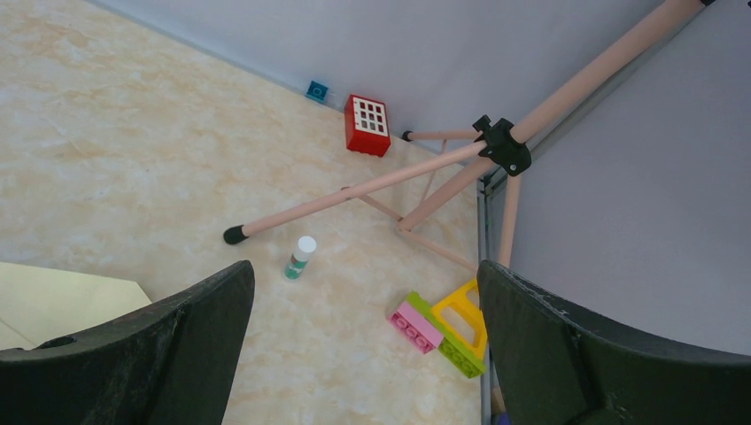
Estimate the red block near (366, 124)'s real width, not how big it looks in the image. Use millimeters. 68
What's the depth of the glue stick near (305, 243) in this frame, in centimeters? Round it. 40
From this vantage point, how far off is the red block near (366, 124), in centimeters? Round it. 61
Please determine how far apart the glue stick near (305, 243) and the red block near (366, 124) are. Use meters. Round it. 0.28
